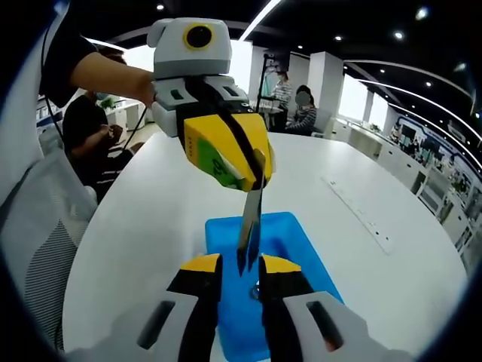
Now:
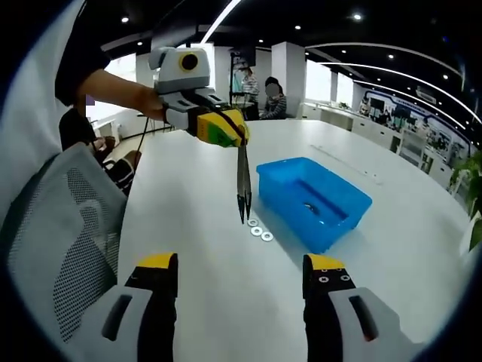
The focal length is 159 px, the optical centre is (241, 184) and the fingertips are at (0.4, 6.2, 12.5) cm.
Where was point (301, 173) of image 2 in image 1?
[283, 234]
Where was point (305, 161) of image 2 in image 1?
[290, 218]
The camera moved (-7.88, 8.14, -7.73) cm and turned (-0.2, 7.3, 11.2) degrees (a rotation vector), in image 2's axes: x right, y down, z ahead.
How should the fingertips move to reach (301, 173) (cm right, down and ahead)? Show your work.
In image 1: (283, 234)
Lens distortion: small
Corrected for the turn = (283, 234) rotated by (0.2, -7.3, -11.2) degrees = (271, 225)
Shift in y = 225 - 173 = 52 px
Pixels from centre = 225 - 184 = 41 px
Depth = (focal length * move down - pixels from centre * move ahead) / shift = (159 * 8.14 - 41 * (-7.73)) / 52 = (1294.26 - (-316.93)) / 52 = 1611.19 / 52 = 31.0 cm
Right of the camera: about 12.3 cm
Down from the camera: about -2.1 cm
From the fingertips = (right, down, depth) - fingertips = (12.3, -2.1, 31.0) - (0.4, 6.2, 12.5) = (11.9, -8.3, 18.5) cm
Between the fingers? no
